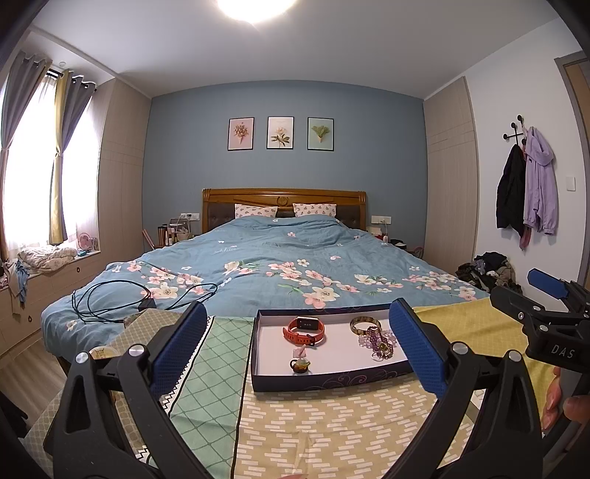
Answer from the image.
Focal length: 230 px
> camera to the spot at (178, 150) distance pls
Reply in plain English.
From where the picture was taken, the spot at (178, 150) is about 7.7 feet away.
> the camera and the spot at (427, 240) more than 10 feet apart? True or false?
False.
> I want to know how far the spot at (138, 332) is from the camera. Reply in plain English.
The spot at (138, 332) appears at a camera distance of 1.0 feet.
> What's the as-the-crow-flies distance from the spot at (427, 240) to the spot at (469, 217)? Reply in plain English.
Going straight from the spot at (427, 240) to the spot at (469, 217) covers 2.6 feet.
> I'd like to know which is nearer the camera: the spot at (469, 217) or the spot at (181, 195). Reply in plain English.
Of the spot at (469, 217) and the spot at (181, 195), the camera is closer to the spot at (469, 217).
